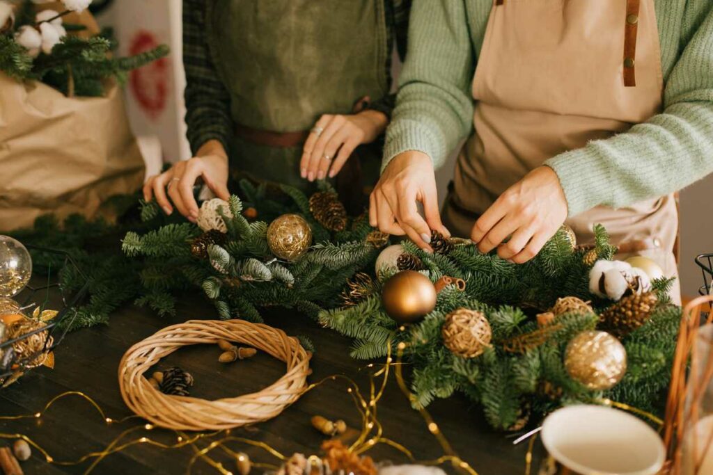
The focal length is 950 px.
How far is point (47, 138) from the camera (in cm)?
164.8
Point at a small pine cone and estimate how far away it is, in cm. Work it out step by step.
Position in the image: (629, 314)
Edge pixels: (604, 327), (656, 297)
Apparent size = sqrt((656 - 604)**2 + (327 - 297)**2) = 60 px
Physical size ~ 7.3 cm
Depth = focal length * physical size / apparent size = 950 * 7.3 / 60 = 115.6 cm
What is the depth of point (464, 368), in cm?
115.0
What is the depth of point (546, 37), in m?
1.438
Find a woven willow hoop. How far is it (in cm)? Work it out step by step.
Position in the image: (221, 407)
Edge pixels: (119, 384), (308, 368)
Apparent size = sqrt((308 - 119)**2 + (384 - 368)**2) = 190 px
Physical size ~ 23.1 cm
Depth = focal length * physical size / apparent size = 950 * 23.1 / 190 = 115.5 cm
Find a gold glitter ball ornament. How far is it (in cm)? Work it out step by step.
Position in the image: (596, 359)
Edge pixels: (567, 345), (624, 374)
Apparent size = sqrt((624 - 567)**2 + (374 - 345)**2) = 64 px
Physical size ~ 7.3 cm
Depth = focal length * physical size / apparent size = 950 * 7.3 / 64 = 108.4 cm
